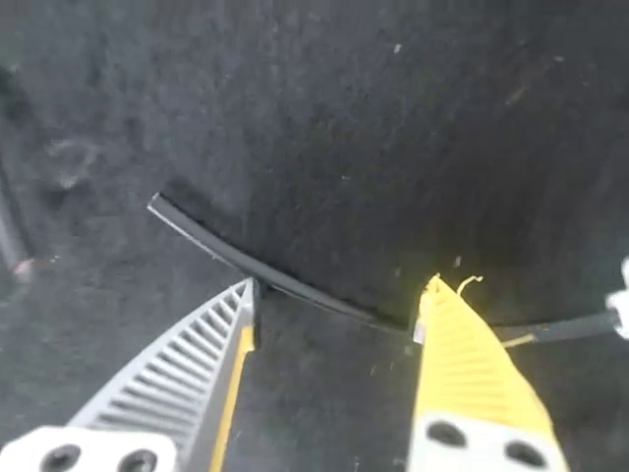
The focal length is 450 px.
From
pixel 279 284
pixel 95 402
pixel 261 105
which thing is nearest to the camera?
pixel 95 402

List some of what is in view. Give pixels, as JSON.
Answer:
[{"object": "thin black cable", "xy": [196, 230]}]

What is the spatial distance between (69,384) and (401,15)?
13.9cm

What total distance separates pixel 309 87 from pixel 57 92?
5.7cm

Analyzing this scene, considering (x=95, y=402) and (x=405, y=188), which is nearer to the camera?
(x=95, y=402)

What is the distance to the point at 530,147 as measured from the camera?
112 millimetres

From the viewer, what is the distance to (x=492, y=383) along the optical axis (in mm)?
81

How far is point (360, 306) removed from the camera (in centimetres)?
13.0

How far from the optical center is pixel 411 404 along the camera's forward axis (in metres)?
0.147

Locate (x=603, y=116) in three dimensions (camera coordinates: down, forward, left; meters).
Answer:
(-0.028, 0.109, -0.073)

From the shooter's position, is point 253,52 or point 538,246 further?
point 538,246

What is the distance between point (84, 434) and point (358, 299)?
7.7 centimetres

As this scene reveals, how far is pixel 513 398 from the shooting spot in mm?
77

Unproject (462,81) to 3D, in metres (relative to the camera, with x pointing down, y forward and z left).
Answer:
(-0.035, 0.105, -0.037)

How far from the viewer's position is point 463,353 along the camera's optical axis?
0.296ft

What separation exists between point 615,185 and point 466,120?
4.6cm

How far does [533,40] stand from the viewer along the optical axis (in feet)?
0.333

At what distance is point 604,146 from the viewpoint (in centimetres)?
11.2
